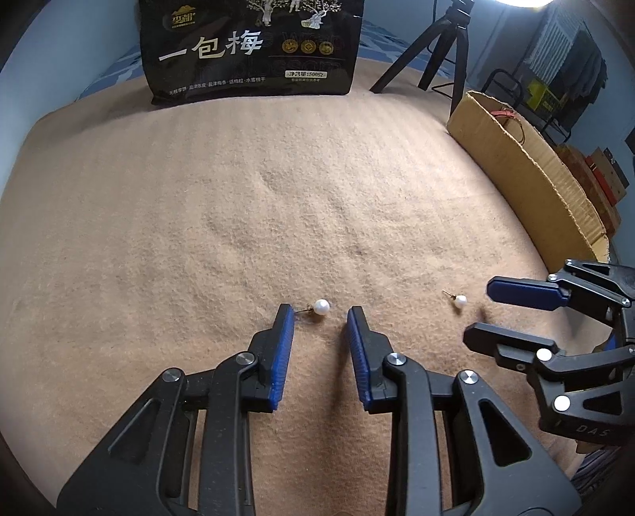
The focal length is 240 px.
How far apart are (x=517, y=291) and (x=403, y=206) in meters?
0.105

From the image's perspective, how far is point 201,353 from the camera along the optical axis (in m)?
0.107

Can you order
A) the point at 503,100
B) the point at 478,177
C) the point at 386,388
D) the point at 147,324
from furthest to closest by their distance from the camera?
the point at 503,100 → the point at 478,177 → the point at 147,324 → the point at 386,388

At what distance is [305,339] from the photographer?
0.397ft

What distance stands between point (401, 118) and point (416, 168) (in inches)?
3.59

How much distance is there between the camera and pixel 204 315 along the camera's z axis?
11.7 centimetres

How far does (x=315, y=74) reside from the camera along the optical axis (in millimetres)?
222

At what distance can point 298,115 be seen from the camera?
0.213 m

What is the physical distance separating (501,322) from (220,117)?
0.301 metres

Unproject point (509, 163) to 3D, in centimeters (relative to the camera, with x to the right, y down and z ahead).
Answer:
(20.2, -9.2, 18.7)

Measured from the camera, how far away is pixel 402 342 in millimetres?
127

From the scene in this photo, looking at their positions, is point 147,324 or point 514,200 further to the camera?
point 514,200

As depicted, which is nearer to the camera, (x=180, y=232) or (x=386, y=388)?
(x=386, y=388)

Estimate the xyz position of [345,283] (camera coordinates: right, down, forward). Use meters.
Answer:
(0.016, 0.019, 0.139)

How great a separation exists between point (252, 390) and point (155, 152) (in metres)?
0.201

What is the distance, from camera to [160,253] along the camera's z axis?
12.7cm

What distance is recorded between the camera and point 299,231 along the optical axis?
151 millimetres

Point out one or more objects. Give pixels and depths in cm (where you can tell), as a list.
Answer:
- box (528, 167)
- blanket (278, 199): 16.0 cm
